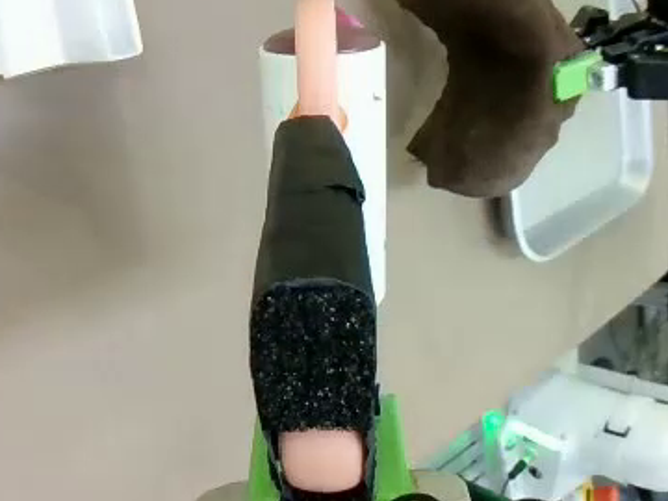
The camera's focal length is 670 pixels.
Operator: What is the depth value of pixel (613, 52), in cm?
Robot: 37.0 cm.
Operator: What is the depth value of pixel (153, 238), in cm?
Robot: 36.1 cm.
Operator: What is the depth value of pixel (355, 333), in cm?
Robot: 9.5 cm.
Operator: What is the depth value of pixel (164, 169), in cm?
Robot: 36.1 cm.
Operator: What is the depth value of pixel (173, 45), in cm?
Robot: 35.5 cm.
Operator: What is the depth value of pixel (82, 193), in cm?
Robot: 33.1 cm.
